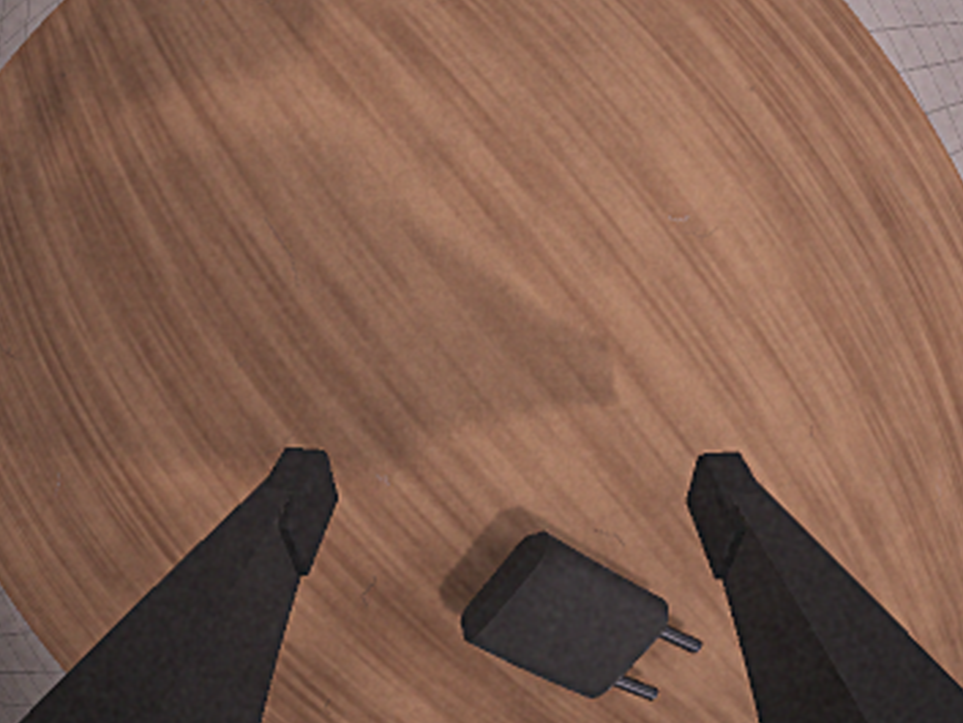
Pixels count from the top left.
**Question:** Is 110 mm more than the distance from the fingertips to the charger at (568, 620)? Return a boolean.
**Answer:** true

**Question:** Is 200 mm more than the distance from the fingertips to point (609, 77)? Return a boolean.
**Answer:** true

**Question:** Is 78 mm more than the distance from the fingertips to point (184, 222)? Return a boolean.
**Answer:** false

